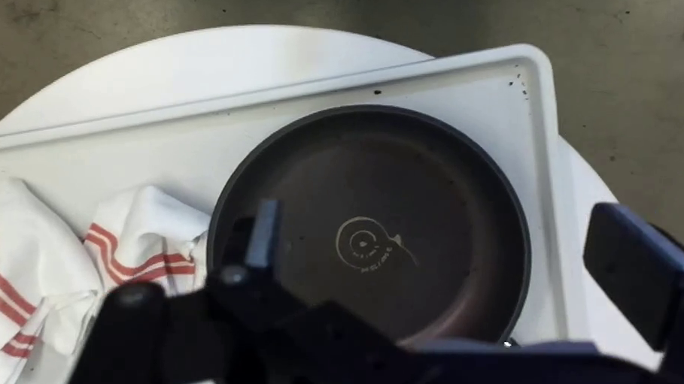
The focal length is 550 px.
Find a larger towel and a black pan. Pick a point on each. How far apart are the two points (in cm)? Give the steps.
Larger towel: pixel (20, 249), depth ≈ 56.7 cm
Black pan: pixel (359, 174), depth ≈ 57.2 cm
Difference in the image plane ≈ 35.6 cm
Depth difference = 57.2 - 56.7 = 0.5 cm
Straight-line distance = √(difference in the image plane² + depth difference²) = √(35.6² + 0.5²) = 35.6 cm
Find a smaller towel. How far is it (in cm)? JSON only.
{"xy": [148, 220], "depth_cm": 51.5}
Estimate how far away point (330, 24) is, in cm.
130.2
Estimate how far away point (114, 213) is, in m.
0.59
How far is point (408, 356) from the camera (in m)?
0.09
